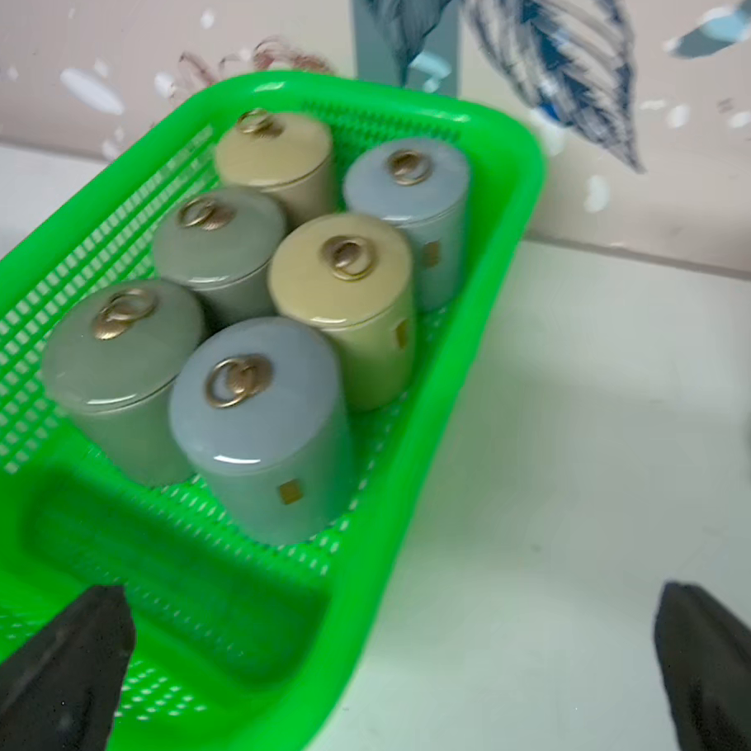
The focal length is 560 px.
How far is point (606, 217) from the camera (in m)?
0.45
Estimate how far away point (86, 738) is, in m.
0.09
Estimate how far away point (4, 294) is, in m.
0.30
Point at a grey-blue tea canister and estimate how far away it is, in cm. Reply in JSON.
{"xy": [262, 432], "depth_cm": 24.1}
